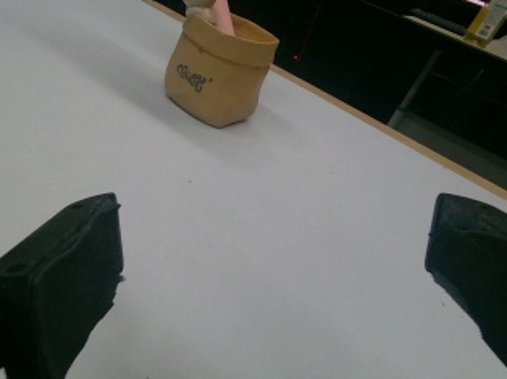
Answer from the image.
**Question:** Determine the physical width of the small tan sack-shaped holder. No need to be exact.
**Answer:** ~8 centimeters

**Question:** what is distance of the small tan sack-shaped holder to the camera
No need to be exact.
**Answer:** ~27 centimeters

